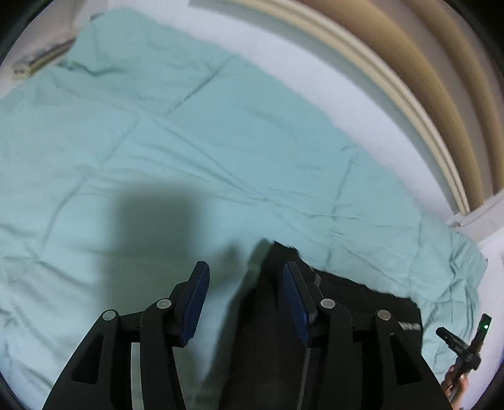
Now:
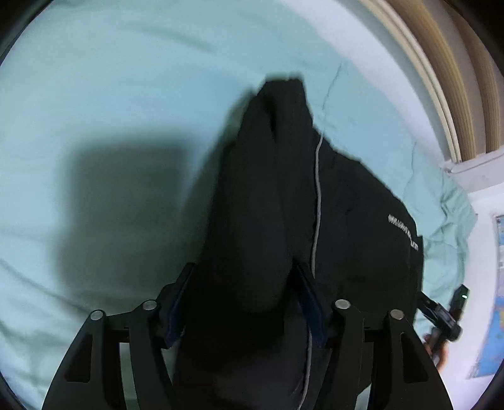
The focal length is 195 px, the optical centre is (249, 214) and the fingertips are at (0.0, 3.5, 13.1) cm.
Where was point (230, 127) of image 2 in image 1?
[251, 272]
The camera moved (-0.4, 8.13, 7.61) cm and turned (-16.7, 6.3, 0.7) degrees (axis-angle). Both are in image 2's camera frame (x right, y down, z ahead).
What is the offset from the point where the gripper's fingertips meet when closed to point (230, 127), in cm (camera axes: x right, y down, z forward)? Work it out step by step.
Match in image 1: (251, 272)
Lens distortion: too large to triangulate
Depth by eye ≈ 20.4 cm
Right of the camera ≈ -2.2 cm
Down from the camera ≈ -9.9 cm
Offset = (right, down, depth) − fingertips = (-2.2, -9.9, 20.4) − (0.0, 3.5, 13.1) = (-2.2, -13.4, 7.3) cm
Is that point where the fingertips would close? no
